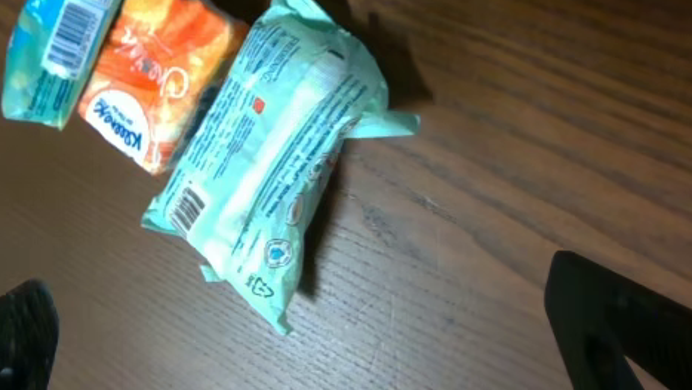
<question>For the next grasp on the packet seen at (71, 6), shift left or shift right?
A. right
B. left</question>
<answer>B.</answer>
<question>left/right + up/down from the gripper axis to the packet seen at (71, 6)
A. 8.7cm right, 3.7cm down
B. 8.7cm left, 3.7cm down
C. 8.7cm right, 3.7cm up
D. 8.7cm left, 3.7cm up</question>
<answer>D.</answer>
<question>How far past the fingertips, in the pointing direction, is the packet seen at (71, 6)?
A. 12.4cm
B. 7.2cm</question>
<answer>A.</answer>
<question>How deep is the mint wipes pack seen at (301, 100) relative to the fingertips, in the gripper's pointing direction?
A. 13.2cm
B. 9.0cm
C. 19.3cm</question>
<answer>B.</answer>
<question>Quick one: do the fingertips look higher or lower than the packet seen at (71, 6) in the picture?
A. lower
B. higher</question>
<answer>A.</answer>
